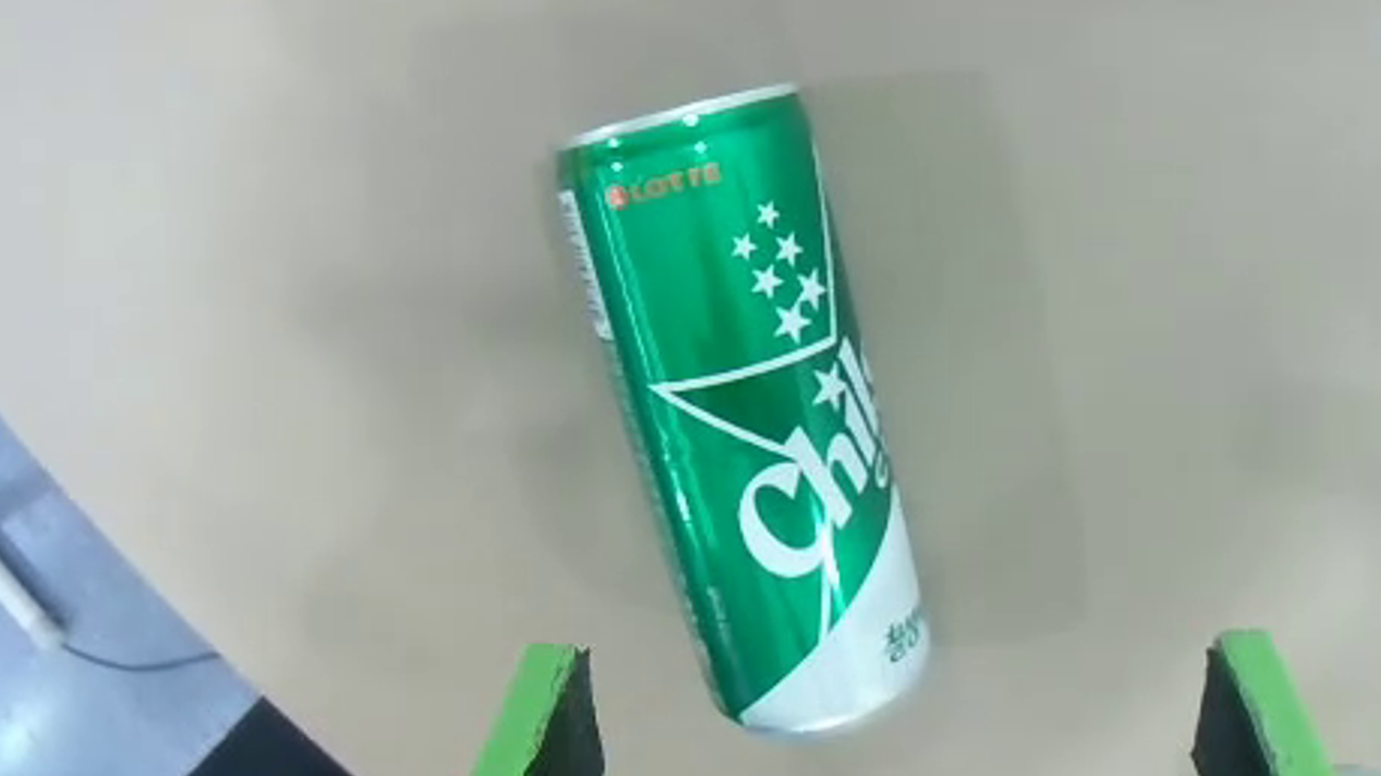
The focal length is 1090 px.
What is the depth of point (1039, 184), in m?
0.232
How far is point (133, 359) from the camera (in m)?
0.268
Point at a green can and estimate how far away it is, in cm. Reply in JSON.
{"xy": [696, 212], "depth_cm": 19.6}
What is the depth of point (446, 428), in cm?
26.2
